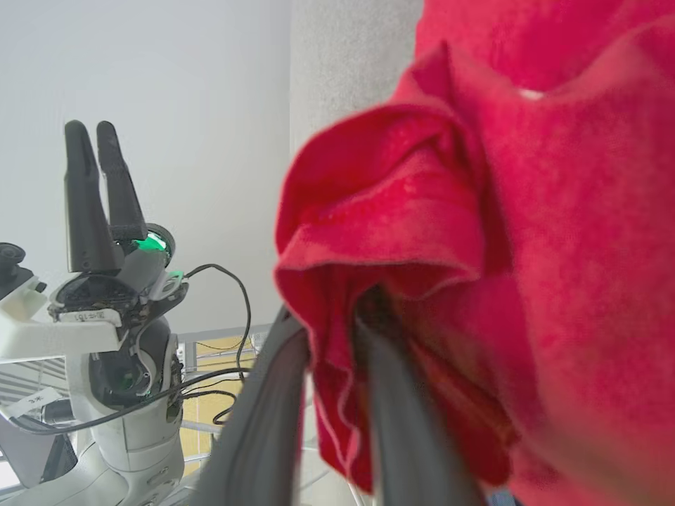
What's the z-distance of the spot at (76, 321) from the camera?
The camera is separated from the spot at (76, 321) by 18.6 centimeters.
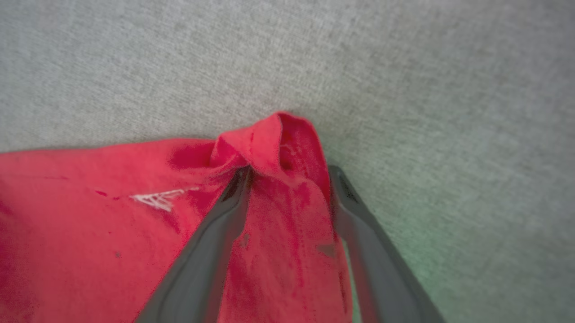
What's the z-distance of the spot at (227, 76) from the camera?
The camera is separated from the spot at (227, 76) by 9.0 centimeters.
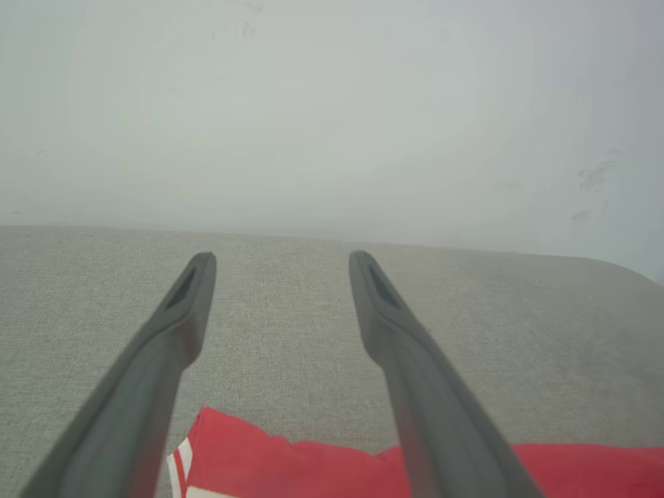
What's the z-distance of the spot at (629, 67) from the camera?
The camera is separated from the spot at (629, 67) by 63.7 centimeters.
